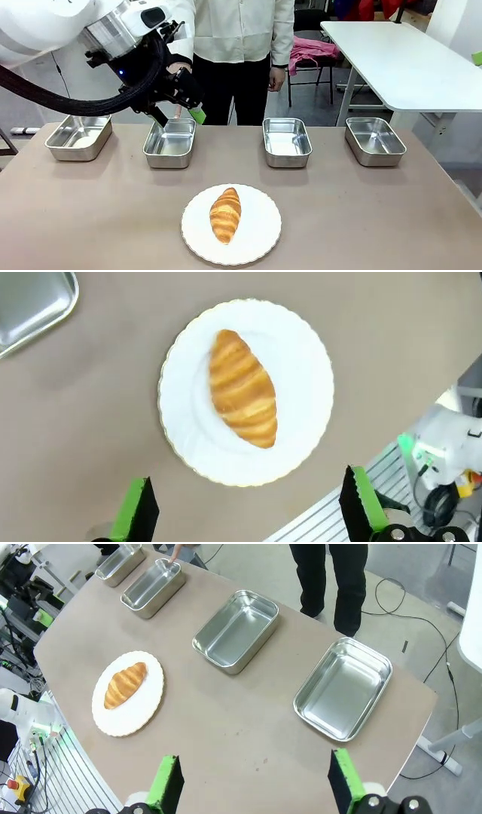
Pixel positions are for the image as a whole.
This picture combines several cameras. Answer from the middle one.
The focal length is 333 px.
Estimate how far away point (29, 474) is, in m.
0.33
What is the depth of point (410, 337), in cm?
47.3
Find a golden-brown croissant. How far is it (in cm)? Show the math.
Position in the image: (243, 389)
Opposite edges: (238, 335), (245, 440)
Apparent size = √((245 - 238)² + (440 - 335)²) = 105 px
Actual size ≈ 12.0 cm
Distance = focal length · actual size / apparent size = 333 · 12.0 / 105 = 38.1 cm
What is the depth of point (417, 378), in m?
0.49
